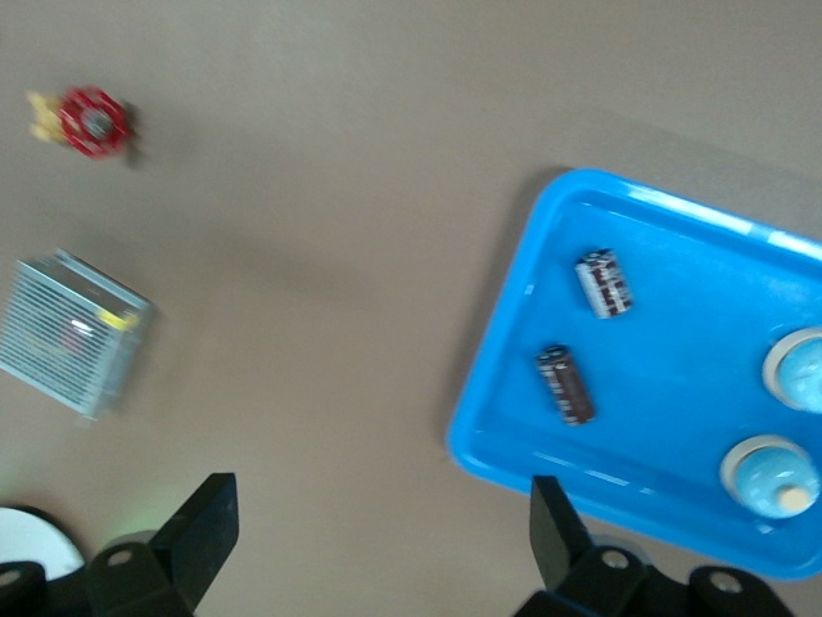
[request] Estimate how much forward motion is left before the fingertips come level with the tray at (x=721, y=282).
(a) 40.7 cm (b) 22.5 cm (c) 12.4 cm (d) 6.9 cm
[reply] (b) 22.5 cm
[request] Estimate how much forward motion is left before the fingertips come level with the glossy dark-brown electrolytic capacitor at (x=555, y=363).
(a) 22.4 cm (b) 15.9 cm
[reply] (a) 22.4 cm
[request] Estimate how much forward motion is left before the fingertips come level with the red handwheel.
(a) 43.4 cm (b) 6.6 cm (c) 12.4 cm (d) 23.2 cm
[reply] (d) 23.2 cm
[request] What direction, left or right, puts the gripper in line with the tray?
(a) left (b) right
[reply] (b) right
